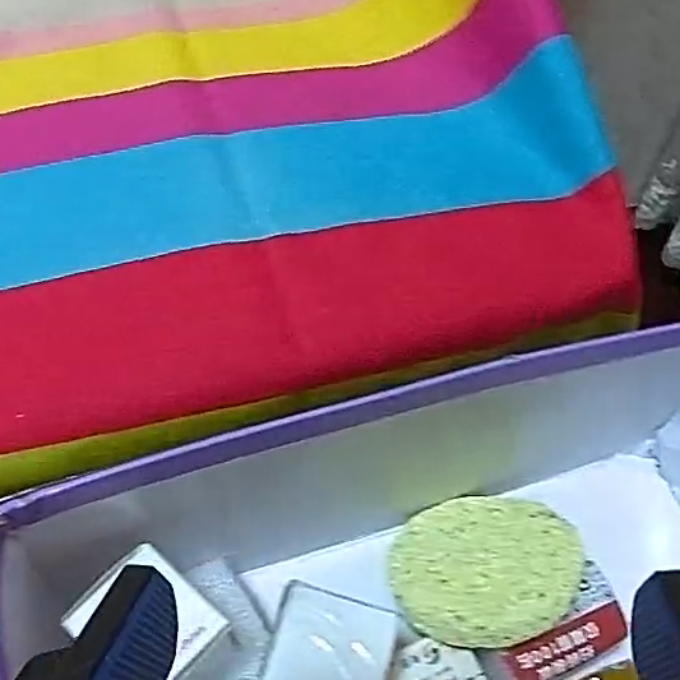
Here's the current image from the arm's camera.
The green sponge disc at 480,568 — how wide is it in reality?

Approx. 7.6cm

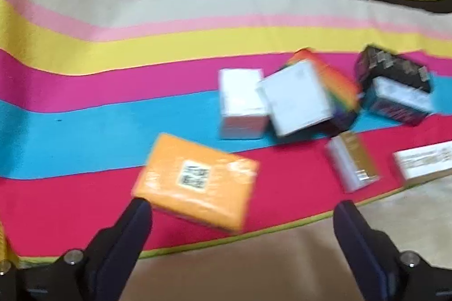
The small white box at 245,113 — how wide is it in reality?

Approx. 3.2cm

